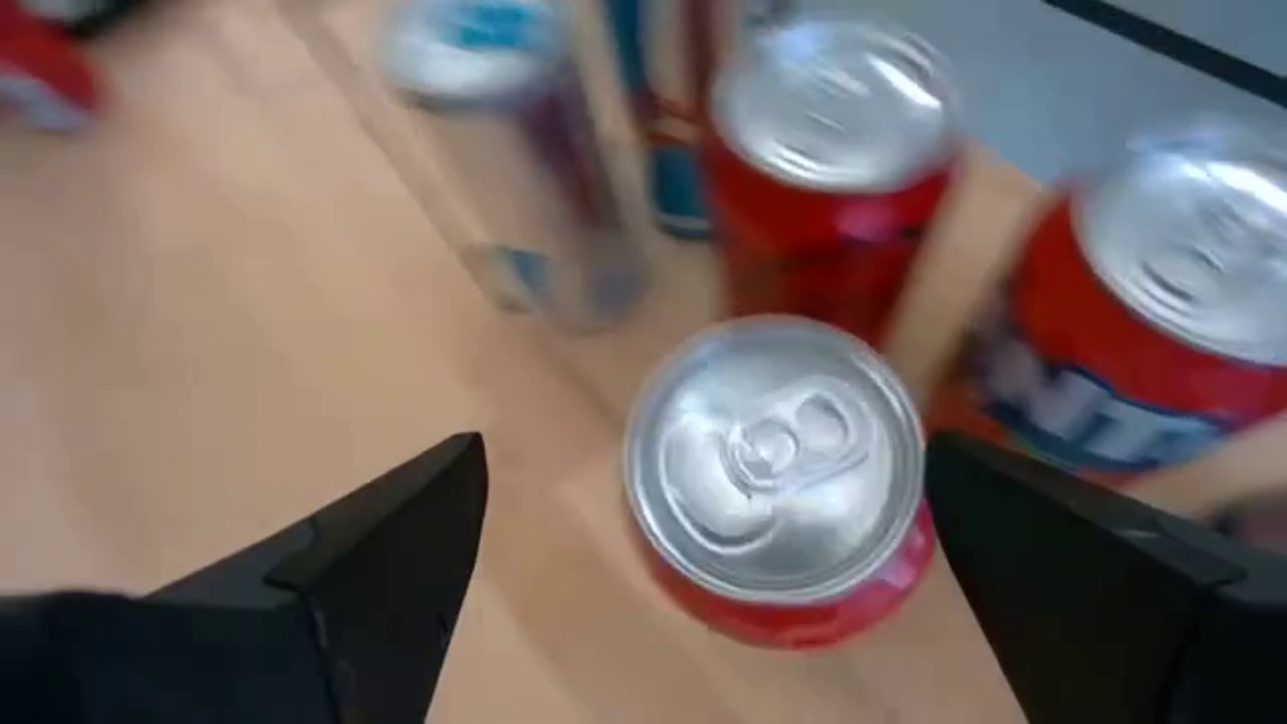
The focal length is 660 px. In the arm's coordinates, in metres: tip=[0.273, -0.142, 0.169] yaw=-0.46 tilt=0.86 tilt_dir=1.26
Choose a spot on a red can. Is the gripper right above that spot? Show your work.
Red can: pixel (1123, 369)
Spot straight below the gripper: (743, 607)
Offset right in the picture ≈ 0.081 m
Offset up in the picture ≈ 0.024 m
Picture right, in the arm's axes = (cos(yaw), sin(yaw)) = (cos(-0.46), sin(-0.46)) = (0.896, -0.444)
Picture up, in the arm's axes = (-sin(yaw), cos(yaw)) = (0.444, 0.896)
Move = offset right × picture right + offset up × picture up = 0.081 × (0.896, -0.444) + 0.024 × (0.444, 0.896) = (0.083, -0.014) m
Target = tip + move = (0.273, -0.142) + (0.083, -0.014) = (0.356, -0.156) m
Length of the move = √(0.083² + (-0.014)²) = 0.084 m
Lined up (within 0.02 m)? 0.084 ≥ 0.02, so no
